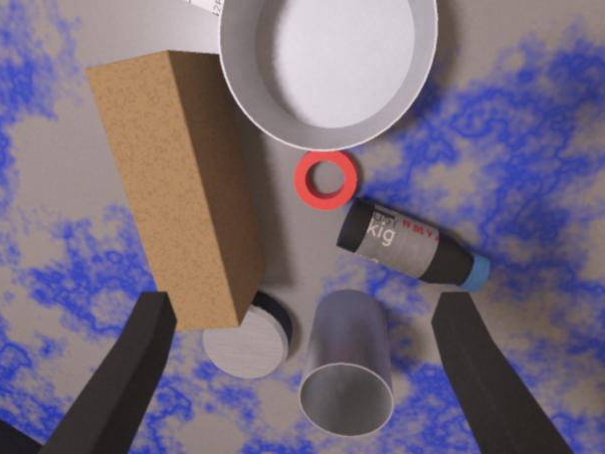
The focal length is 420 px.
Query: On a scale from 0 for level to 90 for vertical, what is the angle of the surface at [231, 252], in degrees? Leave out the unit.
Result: 90
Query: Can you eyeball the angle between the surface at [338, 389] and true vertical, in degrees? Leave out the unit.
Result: 0
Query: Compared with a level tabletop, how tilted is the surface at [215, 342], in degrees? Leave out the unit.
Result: 0
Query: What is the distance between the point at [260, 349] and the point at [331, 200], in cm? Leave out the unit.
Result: 15.6
